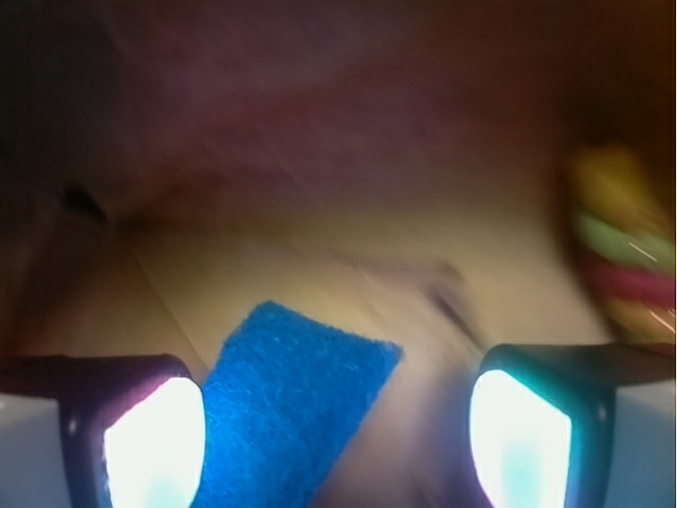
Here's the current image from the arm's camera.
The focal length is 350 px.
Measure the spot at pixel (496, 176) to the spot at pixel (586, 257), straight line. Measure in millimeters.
31

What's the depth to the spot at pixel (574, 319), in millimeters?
85

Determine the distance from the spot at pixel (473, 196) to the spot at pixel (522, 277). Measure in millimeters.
25

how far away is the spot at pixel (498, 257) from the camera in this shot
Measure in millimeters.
91

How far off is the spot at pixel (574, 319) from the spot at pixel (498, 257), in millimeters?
24

